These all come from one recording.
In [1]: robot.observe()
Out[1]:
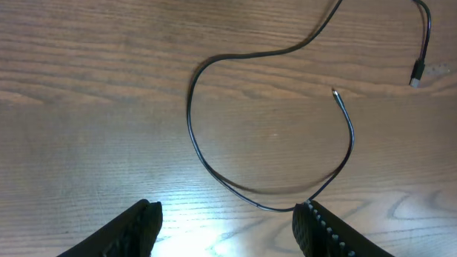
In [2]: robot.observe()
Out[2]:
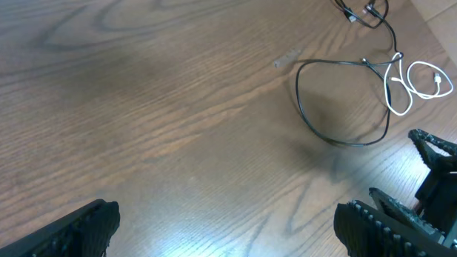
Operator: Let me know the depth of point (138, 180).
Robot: 0.363 meters
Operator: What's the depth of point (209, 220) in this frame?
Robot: 0.381 meters
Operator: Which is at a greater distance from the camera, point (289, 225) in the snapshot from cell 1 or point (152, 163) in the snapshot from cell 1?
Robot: point (289, 225) in the snapshot from cell 1
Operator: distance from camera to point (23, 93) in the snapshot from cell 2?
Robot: 0.342 meters
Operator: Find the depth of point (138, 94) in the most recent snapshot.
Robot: 0.392 meters
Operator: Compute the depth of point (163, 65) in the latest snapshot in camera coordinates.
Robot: 0.418 meters
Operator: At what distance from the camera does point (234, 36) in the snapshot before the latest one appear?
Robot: 0.321 meters
